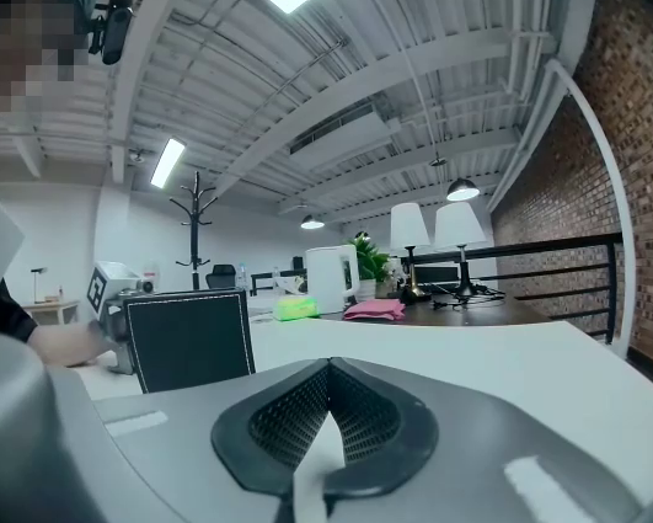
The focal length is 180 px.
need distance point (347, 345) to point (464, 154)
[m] 3.9 m
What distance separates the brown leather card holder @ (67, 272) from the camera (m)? I can't find the brown leather card holder in this picture.
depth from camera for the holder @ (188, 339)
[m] 0.1 m
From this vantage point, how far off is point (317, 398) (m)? 0.1 m
